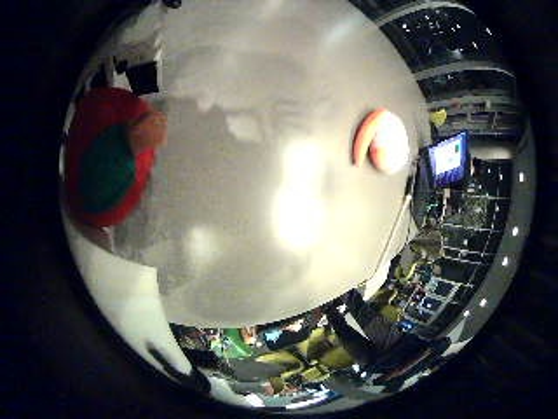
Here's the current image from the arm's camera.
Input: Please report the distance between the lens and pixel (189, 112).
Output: 82 millimetres.
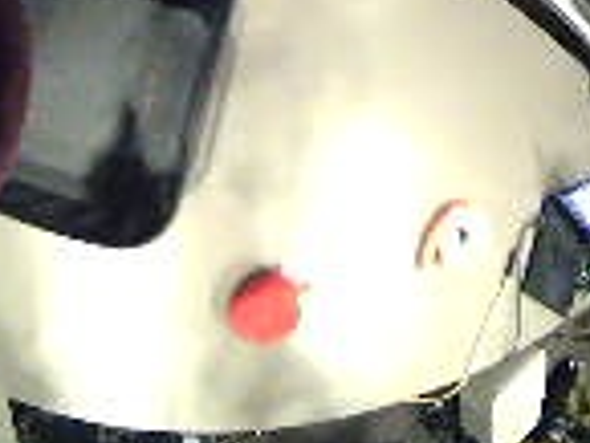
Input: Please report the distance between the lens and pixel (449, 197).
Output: 516 millimetres.
